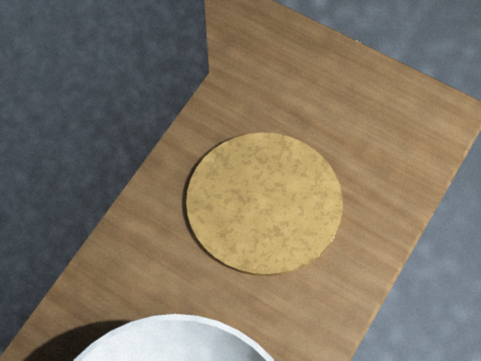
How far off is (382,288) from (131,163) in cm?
17.3

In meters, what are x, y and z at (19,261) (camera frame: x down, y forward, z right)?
(0.043, 0.383, -0.116)

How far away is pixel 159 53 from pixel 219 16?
0.12 metres

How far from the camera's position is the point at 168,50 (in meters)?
0.43

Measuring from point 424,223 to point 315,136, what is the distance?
91 mm

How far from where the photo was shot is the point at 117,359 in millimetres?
390

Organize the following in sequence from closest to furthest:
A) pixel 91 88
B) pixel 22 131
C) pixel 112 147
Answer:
1. pixel 22 131
2. pixel 91 88
3. pixel 112 147

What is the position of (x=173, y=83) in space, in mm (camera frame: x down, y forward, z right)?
(-61, 459, -42)

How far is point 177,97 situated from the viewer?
475 millimetres

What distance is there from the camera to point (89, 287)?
17.13 inches

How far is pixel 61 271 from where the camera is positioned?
0.44 metres

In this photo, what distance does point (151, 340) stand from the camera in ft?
1.29

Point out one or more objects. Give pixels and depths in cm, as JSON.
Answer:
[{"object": "coaster", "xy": [264, 204], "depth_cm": 45.6}]

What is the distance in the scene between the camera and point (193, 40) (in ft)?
1.49

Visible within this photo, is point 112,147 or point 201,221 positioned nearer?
point 112,147

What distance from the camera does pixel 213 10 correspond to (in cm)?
53.2

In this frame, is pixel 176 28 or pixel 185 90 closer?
pixel 176 28

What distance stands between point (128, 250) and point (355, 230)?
141mm
